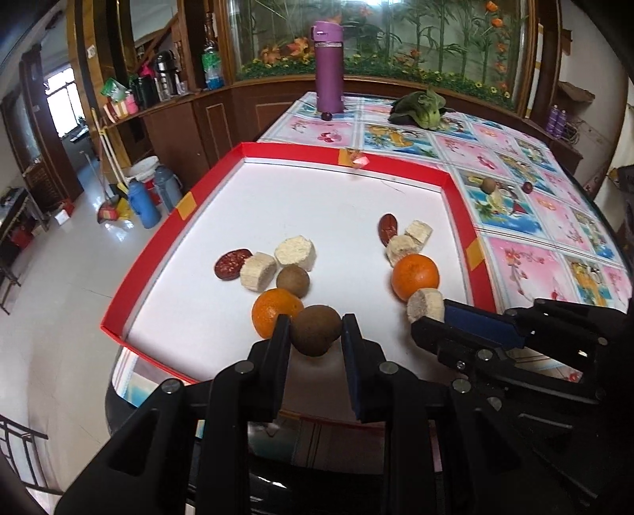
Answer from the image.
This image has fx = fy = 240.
Distance (the purple flask at pixel column 329, row 67, the green leafy vegetable at pixel column 420, row 109):
8.2in.
Distance (the brown kiwi at pixel column 315, row 331, the spot at column 279, row 103):
55.4in.
Distance (the loose kiwi at pixel column 488, row 184, the red date at pixel column 233, row 264):
12.9in.
Distance (the spot at column 153, row 329, the red-rimmed white tray at pixel column 151, row 246):
2.6in.
Distance (the orange at pixel column 415, row 276, the banana slice at pixel column 425, row 305):
1.1in.
